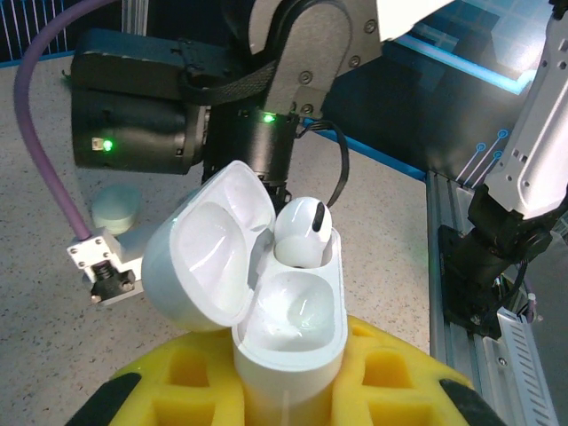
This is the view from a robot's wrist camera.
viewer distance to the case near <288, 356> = 58 millimeters.
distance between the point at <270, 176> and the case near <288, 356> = 157 millimeters.
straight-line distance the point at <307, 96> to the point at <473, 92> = 603 millimeters.
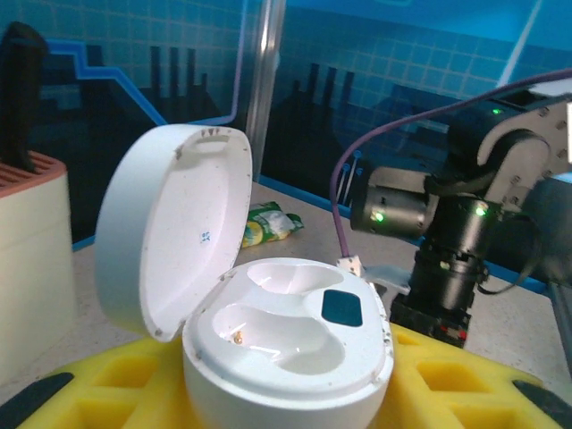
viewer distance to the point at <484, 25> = 617 millimeters.
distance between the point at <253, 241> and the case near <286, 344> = 564 millimeters.
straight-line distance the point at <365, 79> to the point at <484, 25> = 232 millimeters.
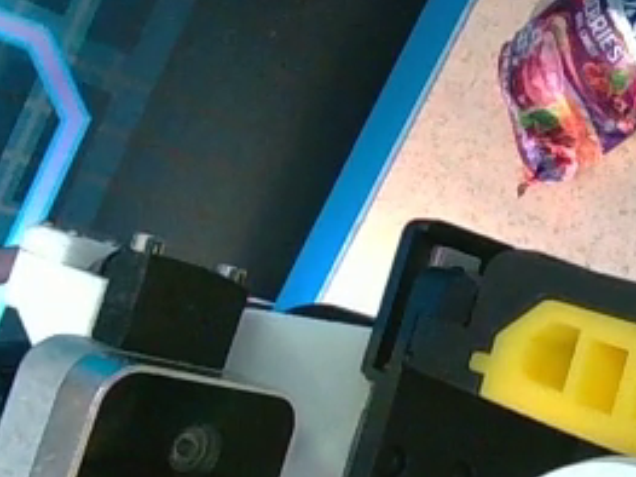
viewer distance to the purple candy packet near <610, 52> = 531 millimeters.
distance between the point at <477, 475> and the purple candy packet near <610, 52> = 406 millimeters.
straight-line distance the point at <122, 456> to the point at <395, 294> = 67 millimeters.
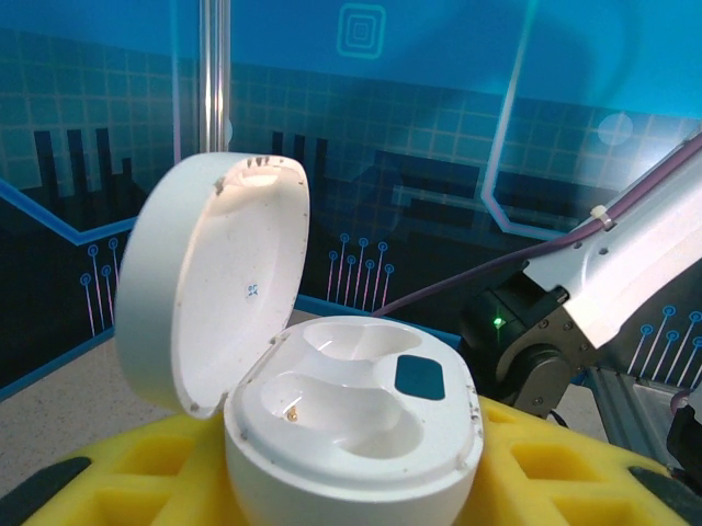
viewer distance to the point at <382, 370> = 70 millimeters.
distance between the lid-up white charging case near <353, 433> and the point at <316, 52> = 743 millimeters.
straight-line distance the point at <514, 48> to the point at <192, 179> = 683 millimeters.
